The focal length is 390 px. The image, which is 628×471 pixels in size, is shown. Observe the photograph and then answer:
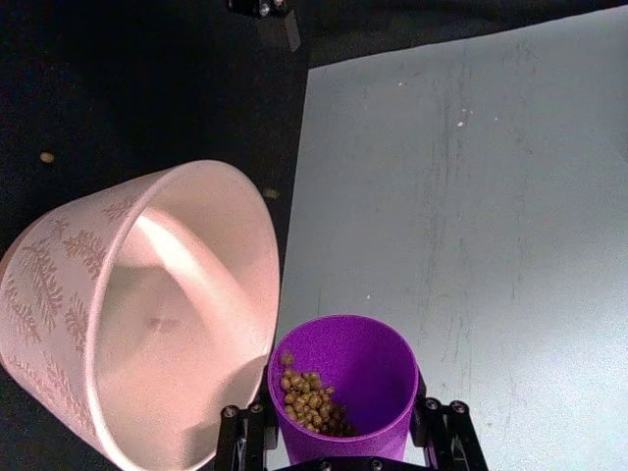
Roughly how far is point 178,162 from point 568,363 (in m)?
0.628

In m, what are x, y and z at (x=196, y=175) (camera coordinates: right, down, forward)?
(-0.049, -0.025, 0.161)

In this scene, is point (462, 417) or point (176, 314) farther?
point (176, 314)

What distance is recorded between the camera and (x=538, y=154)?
25.50 inches

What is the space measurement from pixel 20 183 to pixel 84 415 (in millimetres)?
107

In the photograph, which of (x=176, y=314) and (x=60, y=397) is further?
(x=176, y=314)

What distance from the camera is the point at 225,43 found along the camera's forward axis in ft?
1.007

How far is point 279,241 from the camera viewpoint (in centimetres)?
41.6

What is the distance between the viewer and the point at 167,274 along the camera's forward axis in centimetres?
23.3

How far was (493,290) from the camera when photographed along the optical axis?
633 mm

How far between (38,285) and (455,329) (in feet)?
2.039

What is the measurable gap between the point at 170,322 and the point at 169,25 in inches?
7.44

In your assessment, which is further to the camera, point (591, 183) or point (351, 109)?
point (351, 109)

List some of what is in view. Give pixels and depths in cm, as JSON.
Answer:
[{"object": "cup", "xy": [358, 367], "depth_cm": 15.9}]

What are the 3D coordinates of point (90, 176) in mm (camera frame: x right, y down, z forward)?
(-114, -31, 197)

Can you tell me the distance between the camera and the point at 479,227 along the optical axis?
0.656m

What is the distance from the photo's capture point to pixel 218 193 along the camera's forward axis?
19.2cm

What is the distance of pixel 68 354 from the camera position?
118 millimetres
